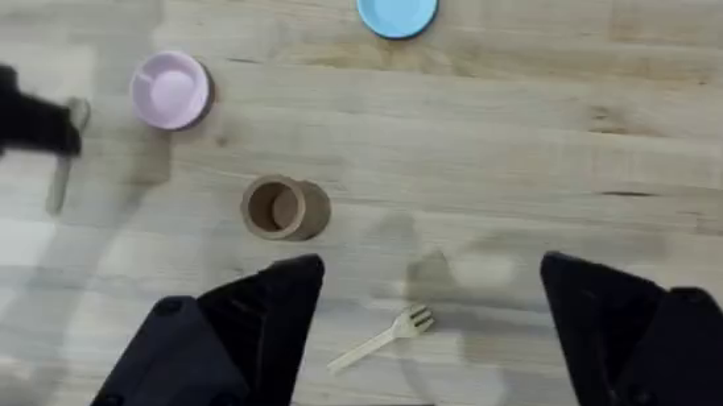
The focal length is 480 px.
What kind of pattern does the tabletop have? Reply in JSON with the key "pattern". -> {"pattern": "wood grain"}
Please determine how far apart the cup located at x=275, y=208 and the object located at x=60, y=178 are. -> 9.2 inches.
How wide does the pink plate located at x=173, y=90 measure? -> 3.3 inches.
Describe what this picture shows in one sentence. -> Black gripper parts are seen over a pale wooden surface holding a few small items, including a cream fork, a brown round container, a pinkish-purple dish and a blue dish.
For this image, determine the depth of the cup located at x=275, y=208. -> 18.1 inches.
